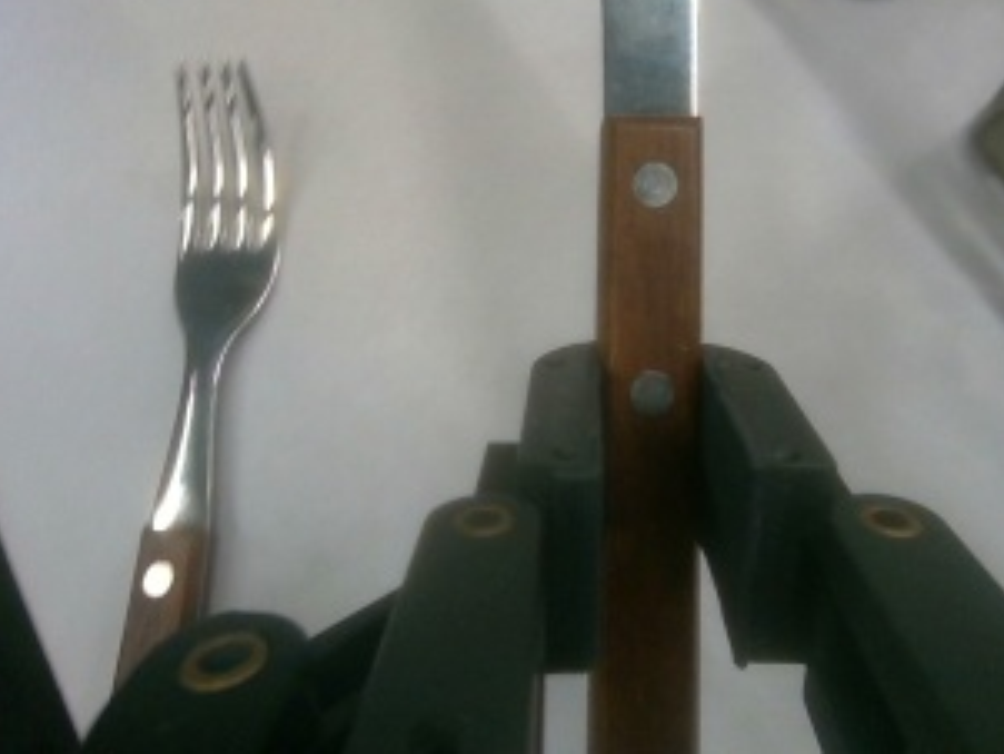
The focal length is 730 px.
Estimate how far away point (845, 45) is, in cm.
19.2
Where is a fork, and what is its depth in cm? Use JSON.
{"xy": [228, 258], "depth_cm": 17.4}
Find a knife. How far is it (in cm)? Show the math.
Location: (648, 161)
Opposite edges: (602, 353), (699, 354)
Size in the image = √((699 - 602)² + (354 - 353)²) = 97 px
Real size ≈ 1.2 cm
Distance from the camera = focal length × real size / size in the image = 730 × 1.2 / 97 = 9.0 cm
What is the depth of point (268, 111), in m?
0.187
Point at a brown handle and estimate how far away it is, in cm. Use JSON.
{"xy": [168, 578], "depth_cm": 15.1}
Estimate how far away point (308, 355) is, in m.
0.169
